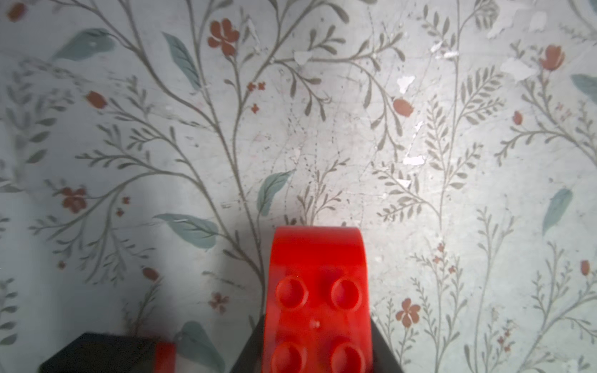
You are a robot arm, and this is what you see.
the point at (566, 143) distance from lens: 0.116 m
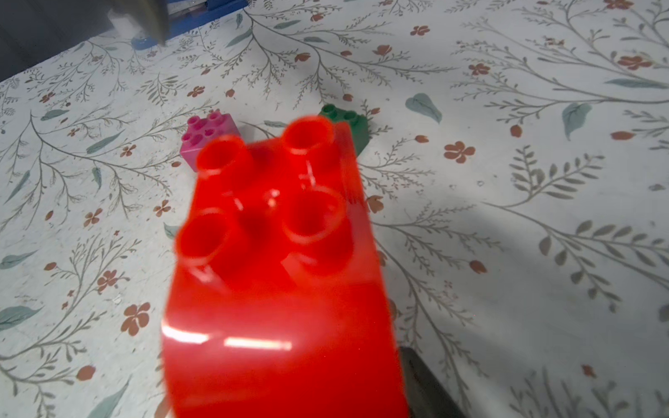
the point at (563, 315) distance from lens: 0.117 m
